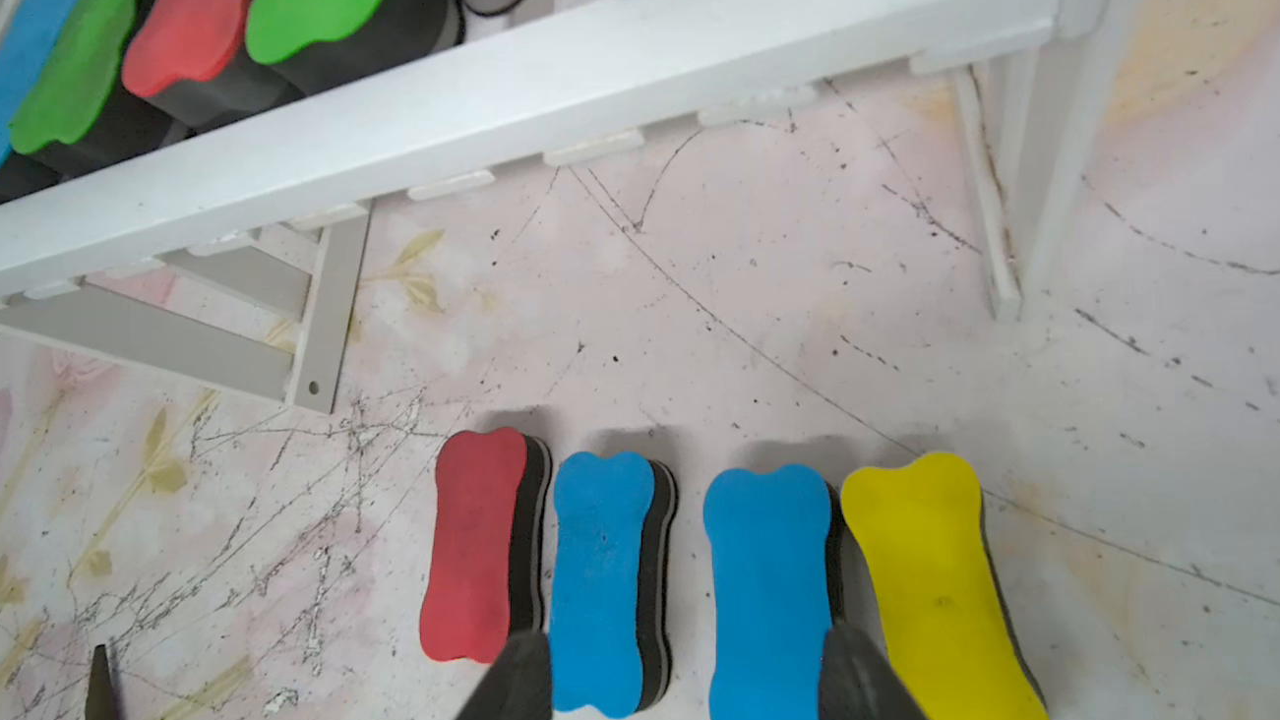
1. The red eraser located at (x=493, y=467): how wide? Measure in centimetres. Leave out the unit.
3.9
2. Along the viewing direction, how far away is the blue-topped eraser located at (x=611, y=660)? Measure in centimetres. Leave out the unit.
19.8
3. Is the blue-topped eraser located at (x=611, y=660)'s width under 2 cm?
no
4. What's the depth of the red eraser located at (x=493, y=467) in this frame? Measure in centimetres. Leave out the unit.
23.7
